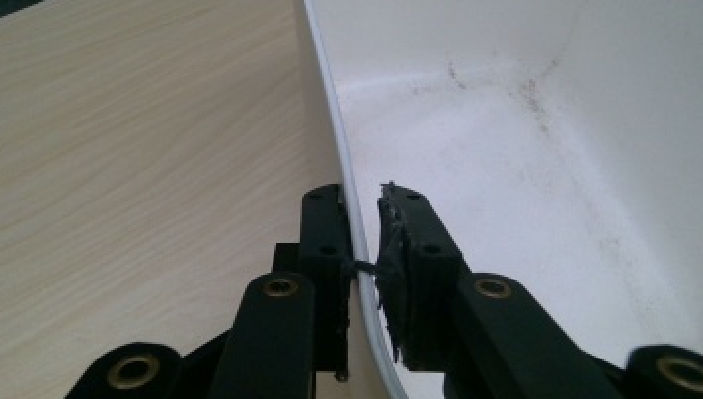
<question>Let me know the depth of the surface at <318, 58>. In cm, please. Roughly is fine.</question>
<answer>Somewhere near 14 centimetres.</answer>
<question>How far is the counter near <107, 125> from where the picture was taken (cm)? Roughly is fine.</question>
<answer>29 centimetres or so.</answer>
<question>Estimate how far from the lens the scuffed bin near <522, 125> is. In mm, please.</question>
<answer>Roughly 289 millimetres from the viewpoint.</answer>
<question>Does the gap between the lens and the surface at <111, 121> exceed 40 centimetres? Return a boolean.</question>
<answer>false</answer>
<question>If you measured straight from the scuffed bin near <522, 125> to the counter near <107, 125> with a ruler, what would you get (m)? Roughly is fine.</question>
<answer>Approximately 0.28 metres.</answer>
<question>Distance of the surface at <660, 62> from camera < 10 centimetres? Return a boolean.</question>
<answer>false</answer>
